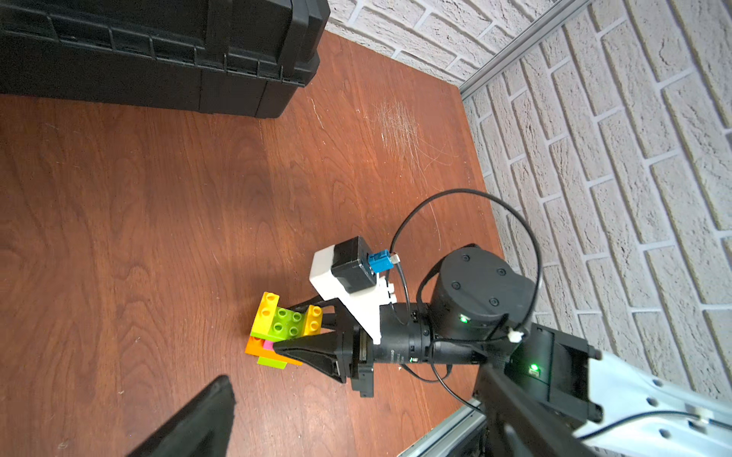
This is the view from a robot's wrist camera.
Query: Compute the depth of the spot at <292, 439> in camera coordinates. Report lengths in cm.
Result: 31.2 centimeters
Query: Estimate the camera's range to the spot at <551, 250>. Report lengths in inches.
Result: 25.1 inches
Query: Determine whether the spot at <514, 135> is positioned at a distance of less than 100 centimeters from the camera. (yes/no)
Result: Yes
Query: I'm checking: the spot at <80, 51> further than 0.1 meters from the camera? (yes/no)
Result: Yes
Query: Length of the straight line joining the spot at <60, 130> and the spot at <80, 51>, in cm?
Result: 9.6 centimeters
